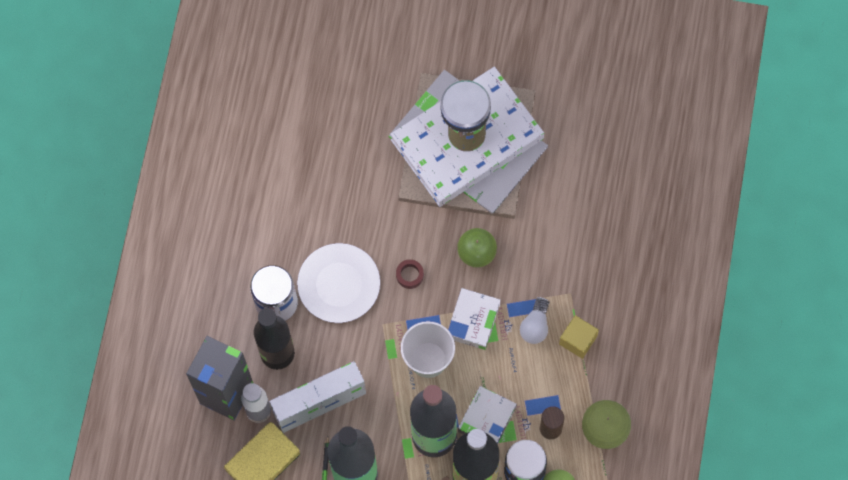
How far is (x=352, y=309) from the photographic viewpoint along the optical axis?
12.857ft

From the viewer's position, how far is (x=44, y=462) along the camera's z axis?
4.54 metres

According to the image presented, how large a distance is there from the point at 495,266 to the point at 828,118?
3.657ft

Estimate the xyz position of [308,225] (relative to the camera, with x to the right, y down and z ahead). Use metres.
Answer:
(-0.203, -0.026, 3.977)

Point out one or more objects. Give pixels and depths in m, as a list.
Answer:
- box (219,377): 3.676 m

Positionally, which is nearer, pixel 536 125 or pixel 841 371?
pixel 536 125

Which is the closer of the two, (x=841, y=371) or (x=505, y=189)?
(x=505, y=189)

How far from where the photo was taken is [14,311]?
4637 mm

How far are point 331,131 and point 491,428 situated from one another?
0.62m

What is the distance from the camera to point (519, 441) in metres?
3.75

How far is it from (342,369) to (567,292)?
1.401ft

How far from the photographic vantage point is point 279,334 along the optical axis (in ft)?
12.29

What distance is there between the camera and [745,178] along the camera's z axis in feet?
15.44

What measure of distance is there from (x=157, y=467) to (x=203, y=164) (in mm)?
551

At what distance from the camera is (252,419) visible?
385.4 cm

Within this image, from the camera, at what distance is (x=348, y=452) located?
11.817 feet

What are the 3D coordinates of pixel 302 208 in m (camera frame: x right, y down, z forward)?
(-0.214, -0.056, 3.987)

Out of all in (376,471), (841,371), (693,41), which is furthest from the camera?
(841,371)
